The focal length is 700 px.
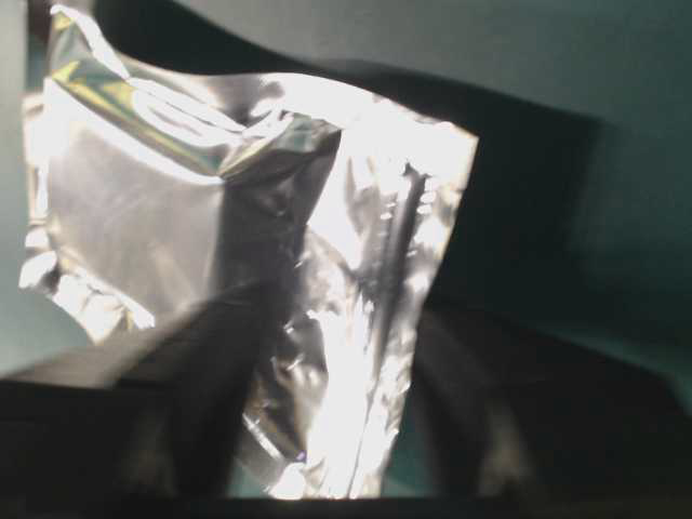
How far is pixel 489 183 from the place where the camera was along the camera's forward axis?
14.7 centimetres

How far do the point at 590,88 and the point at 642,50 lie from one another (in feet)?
0.036

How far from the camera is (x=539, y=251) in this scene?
0.143 m

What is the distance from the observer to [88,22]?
0.196 metres

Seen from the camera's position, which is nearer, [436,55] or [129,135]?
[436,55]

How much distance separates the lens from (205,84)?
0.182 m

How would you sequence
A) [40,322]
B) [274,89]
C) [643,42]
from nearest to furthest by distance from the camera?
[643,42]
[274,89]
[40,322]

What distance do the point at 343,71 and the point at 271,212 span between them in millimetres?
40

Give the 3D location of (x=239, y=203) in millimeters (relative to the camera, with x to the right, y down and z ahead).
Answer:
(-26, -17, 182)

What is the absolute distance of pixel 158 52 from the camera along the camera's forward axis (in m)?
0.205

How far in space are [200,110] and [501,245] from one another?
0.087 metres

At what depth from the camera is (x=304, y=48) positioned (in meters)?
0.170

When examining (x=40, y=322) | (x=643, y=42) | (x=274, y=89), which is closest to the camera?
(x=643, y=42)

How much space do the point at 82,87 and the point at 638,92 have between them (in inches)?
5.86

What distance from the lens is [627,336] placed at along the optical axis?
135mm

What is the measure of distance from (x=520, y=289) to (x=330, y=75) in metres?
0.067

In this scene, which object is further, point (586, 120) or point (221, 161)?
point (221, 161)

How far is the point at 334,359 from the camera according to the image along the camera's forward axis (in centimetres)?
17.8

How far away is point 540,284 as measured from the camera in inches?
5.70

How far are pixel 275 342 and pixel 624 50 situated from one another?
107mm

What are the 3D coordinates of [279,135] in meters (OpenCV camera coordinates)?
(-0.015, -0.033, 0.175)

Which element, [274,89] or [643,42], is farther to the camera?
[274,89]

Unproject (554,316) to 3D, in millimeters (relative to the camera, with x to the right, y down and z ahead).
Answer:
(44, 10, 144)
